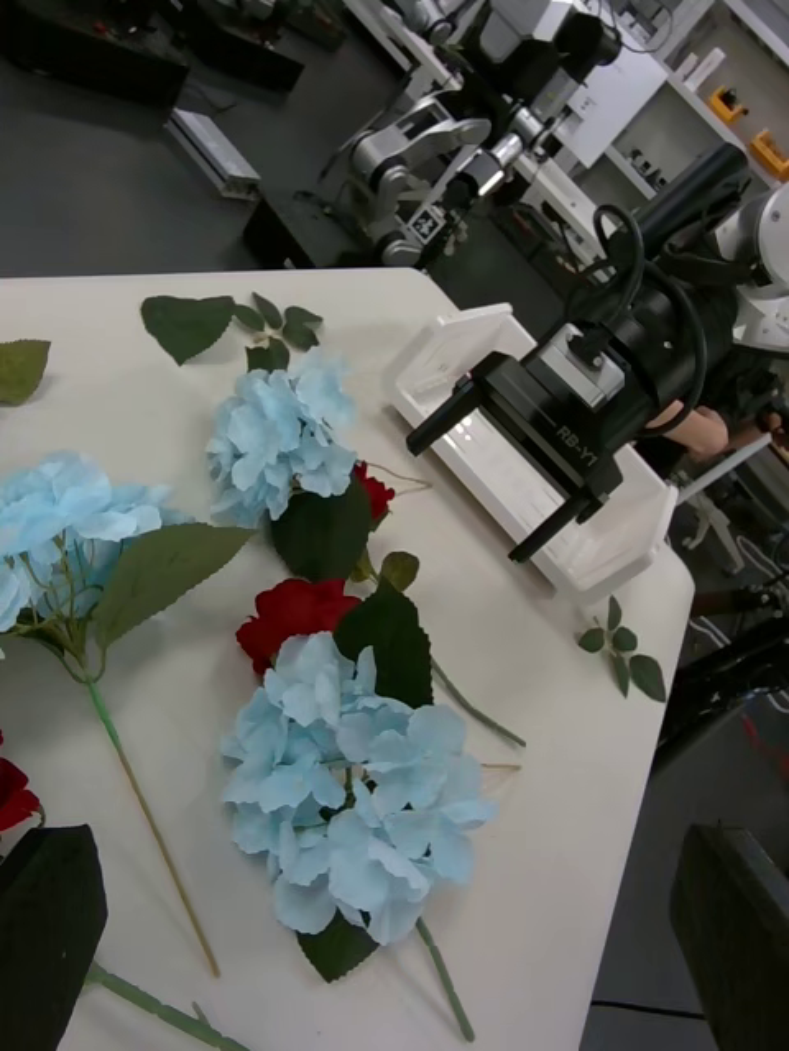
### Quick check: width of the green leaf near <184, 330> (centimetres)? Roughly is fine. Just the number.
7

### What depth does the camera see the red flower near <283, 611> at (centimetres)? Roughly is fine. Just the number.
43

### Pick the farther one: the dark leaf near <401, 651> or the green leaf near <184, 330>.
green leaf

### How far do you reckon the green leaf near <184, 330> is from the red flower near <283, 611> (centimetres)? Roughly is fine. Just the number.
33

